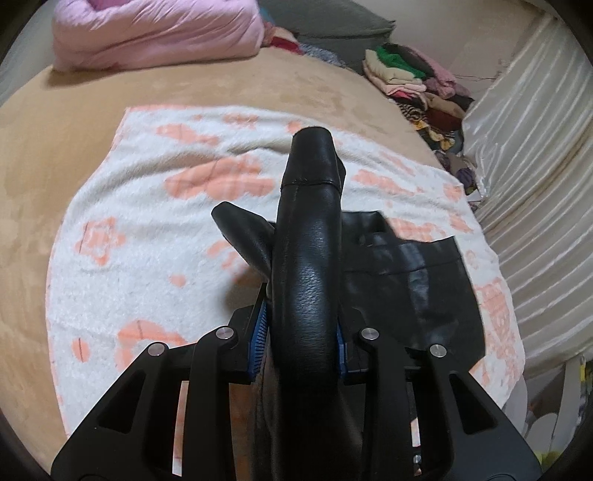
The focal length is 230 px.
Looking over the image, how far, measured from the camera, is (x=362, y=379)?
0.208ft

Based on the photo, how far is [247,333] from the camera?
0.078 m

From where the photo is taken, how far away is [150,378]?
0.048 metres

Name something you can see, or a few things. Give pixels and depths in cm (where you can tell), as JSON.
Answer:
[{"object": "cream satin curtain", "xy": [537, 147]}, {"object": "grey pillow", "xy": [326, 22]}, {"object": "tan bed cover", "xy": [74, 122]}, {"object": "puffy pink quilt", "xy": [155, 33]}, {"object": "black leather garment", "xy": [307, 259], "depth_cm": 9.2}]

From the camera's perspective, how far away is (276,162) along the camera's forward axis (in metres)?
0.335

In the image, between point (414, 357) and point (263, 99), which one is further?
point (263, 99)

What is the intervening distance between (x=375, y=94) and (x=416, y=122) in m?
0.449

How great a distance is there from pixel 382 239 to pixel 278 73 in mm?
732

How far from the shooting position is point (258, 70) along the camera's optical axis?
63.7cm

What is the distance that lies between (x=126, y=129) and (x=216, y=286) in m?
0.289

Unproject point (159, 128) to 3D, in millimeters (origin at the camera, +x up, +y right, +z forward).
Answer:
(175, -215, 288)

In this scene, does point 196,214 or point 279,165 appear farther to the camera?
point 279,165

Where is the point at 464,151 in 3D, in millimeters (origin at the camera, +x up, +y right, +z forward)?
(723, 1415, 1416)

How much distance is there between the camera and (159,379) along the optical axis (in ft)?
0.164

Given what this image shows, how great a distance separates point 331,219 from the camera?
10.1 centimetres

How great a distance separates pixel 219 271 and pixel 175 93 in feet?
1.426

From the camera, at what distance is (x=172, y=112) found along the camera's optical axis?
1.061ft

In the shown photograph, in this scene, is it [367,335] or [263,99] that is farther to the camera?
[263,99]
